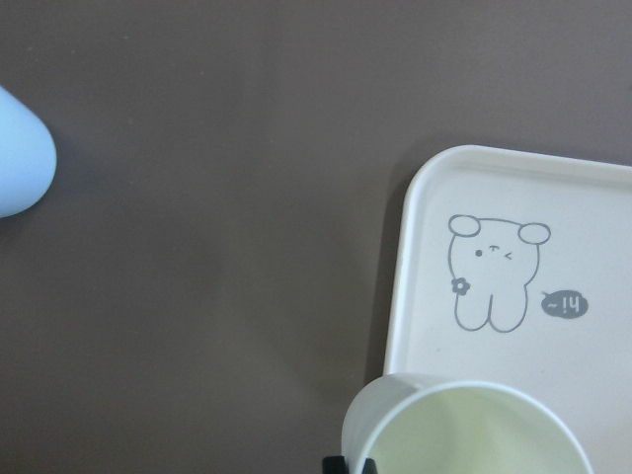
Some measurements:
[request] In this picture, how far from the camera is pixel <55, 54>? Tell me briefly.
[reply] Relative to the camera, pixel <55, 54> sits at a depth of 235 millimeters.
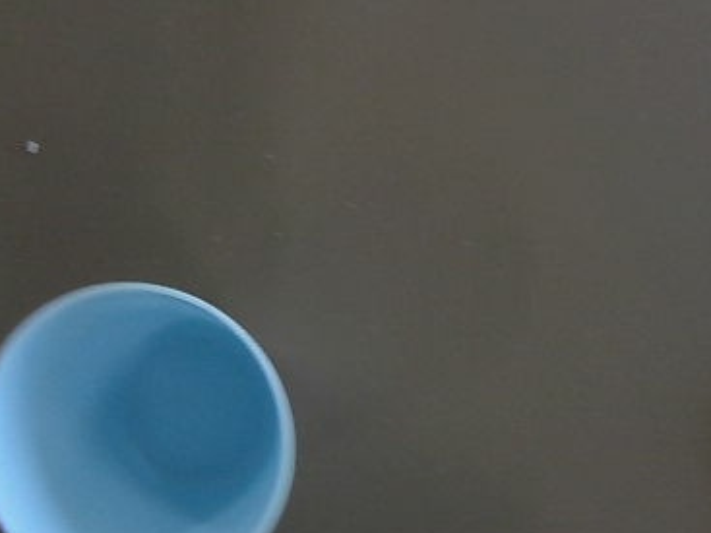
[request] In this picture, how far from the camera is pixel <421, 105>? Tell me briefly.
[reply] Relative to the camera, pixel <421, 105> sits at a depth of 313 millimeters.
